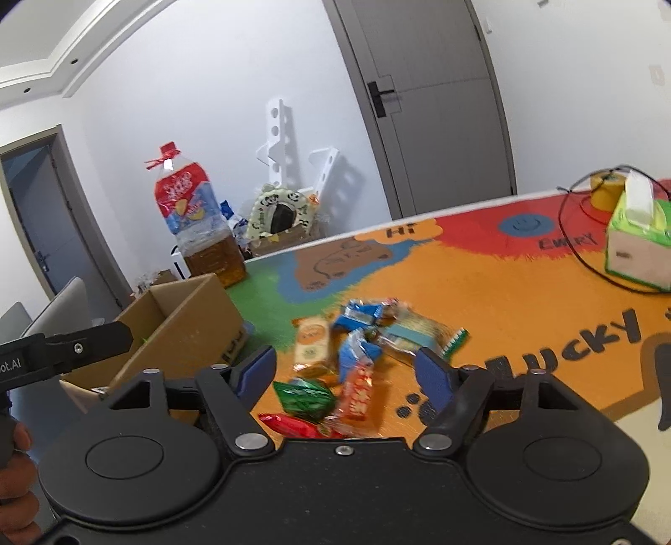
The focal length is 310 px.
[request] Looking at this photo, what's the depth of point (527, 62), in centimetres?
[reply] 99.8
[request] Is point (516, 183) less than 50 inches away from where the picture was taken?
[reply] no
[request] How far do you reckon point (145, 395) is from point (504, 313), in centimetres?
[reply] 30.6
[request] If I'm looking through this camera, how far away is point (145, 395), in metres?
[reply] 0.077
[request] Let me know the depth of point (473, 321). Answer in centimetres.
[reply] 29.5
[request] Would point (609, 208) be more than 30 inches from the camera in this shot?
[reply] no
